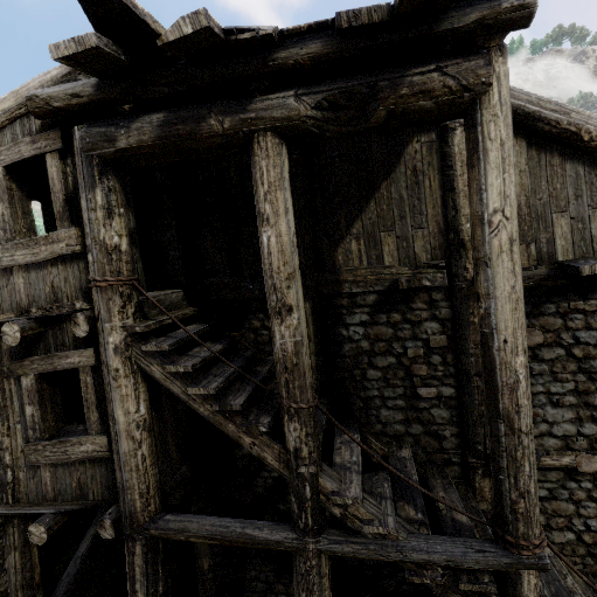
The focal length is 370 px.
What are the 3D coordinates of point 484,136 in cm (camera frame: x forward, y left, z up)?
(382, -179, 157)

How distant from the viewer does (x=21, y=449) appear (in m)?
5.17

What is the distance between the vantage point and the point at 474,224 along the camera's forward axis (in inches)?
157

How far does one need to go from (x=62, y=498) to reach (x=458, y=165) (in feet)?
25.0

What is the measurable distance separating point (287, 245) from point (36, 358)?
390cm

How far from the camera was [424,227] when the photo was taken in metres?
6.08

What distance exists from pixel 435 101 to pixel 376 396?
175 inches

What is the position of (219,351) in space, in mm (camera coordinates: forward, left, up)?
(5326, 1163, -771)

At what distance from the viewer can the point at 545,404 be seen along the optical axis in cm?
606

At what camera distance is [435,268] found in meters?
6.11

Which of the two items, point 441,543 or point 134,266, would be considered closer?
point 441,543

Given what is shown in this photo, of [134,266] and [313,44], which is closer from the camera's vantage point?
[313,44]

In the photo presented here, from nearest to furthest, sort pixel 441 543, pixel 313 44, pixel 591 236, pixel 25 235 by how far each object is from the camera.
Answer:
pixel 313 44
pixel 441 543
pixel 25 235
pixel 591 236

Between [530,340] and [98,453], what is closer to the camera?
[98,453]

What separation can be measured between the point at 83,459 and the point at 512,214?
6063mm

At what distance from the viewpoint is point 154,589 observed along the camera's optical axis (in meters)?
4.84

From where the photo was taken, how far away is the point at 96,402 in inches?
194

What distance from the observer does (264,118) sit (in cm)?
401

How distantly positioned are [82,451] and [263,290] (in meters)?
3.65

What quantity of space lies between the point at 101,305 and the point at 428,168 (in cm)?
513

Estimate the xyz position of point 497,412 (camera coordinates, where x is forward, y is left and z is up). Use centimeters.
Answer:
(405, -208, -122)

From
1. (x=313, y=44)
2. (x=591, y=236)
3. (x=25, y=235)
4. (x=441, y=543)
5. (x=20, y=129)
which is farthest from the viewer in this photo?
(x=591, y=236)

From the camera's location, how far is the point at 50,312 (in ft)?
15.9
